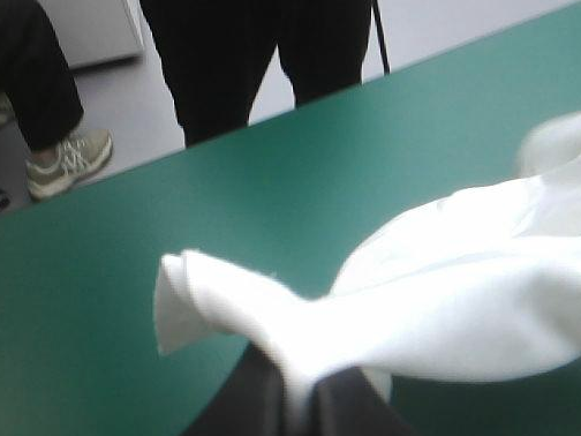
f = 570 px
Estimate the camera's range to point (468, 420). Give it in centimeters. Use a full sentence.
Measured from the camera, point (468, 420) is 49.9 centimeters away.
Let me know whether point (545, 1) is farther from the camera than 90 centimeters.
Yes
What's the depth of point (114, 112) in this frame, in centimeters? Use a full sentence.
Seen from the camera, point (114, 112) lies at a depth of 197.9 centimeters.
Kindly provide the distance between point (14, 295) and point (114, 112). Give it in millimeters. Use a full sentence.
The distance separating point (14, 295) and point (114, 112) is roughly 1472 millimeters.
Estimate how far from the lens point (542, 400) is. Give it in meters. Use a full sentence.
Measured from the camera, point (542, 400) is 0.503 meters away.
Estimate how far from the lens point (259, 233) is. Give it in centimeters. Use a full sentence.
The range from the camera to point (259, 233) is 63.2 centimeters.
